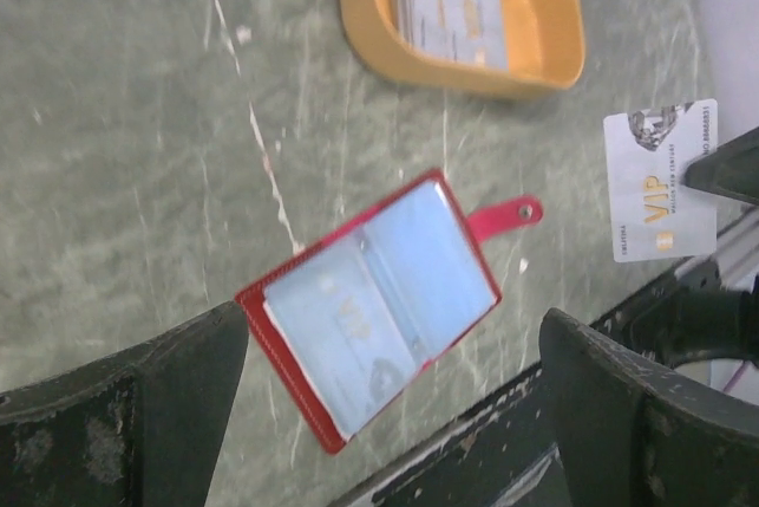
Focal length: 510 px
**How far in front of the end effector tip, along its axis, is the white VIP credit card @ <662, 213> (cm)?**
about 11.3 cm

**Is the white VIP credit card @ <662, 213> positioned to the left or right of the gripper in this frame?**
right

